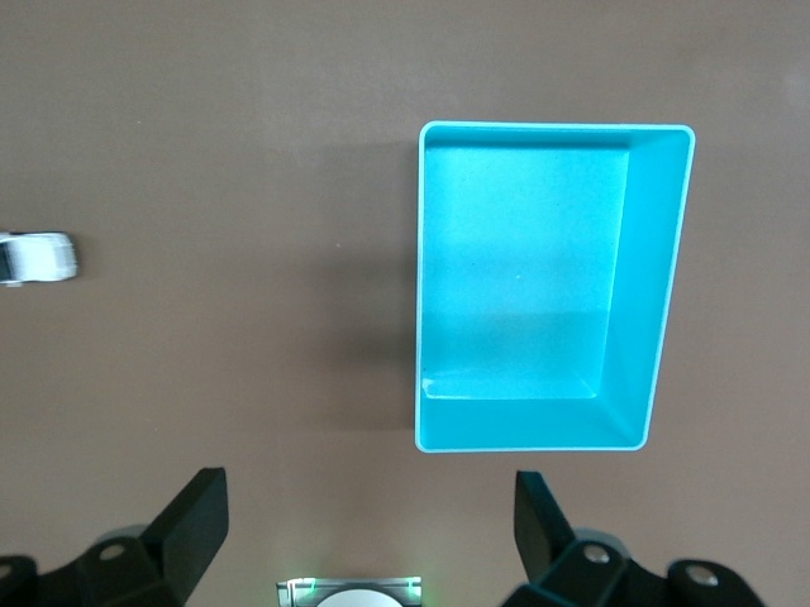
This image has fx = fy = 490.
how to center the jaws on the turquoise bin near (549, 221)? left or right, up or down, how much
Answer in inches. Round it. Use signs: + is left and down.
Answer: -7, -4
What is the projected distance from the fingertips to the turquoise bin along the approach direction, in inches? Round it.
Answer: 15
